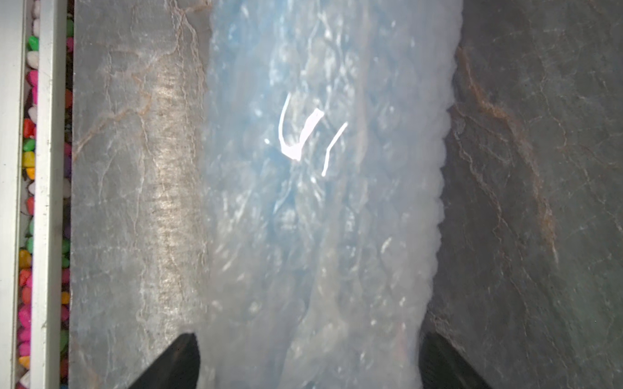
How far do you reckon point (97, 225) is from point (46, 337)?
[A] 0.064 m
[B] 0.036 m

A

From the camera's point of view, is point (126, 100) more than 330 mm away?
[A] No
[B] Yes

A

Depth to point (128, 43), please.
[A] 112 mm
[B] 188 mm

B

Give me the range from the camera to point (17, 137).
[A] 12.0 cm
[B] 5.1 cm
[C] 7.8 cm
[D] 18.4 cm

D

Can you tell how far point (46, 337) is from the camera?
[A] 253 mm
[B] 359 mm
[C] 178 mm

C

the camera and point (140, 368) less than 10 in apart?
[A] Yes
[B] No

A

